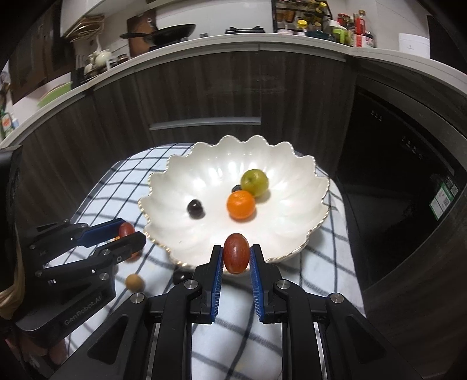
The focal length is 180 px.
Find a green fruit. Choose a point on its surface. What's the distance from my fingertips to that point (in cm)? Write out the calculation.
Where the fingertips would meet: at (237, 250), depth ≈ 12.9 cm
Green fruit: at (253, 181), depth ≈ 28.3 cm
Ahead = object depth - fingertip depth = 28.3 - 12.9 = 15.4 cm
Right of the fingertips ≈ 2.7 cm
Down from the fingertips ≈ -6.8 cm
Straight-line distance = √(ahead² + right² + down²) = √(15.4² + 2.7² + (-6.8)²) = 17.0 cm
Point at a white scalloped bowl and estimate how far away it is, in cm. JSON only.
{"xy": [292, 210], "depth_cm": 27.4}
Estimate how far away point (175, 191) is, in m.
0.315
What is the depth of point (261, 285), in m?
0.078
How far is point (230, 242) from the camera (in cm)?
11.8
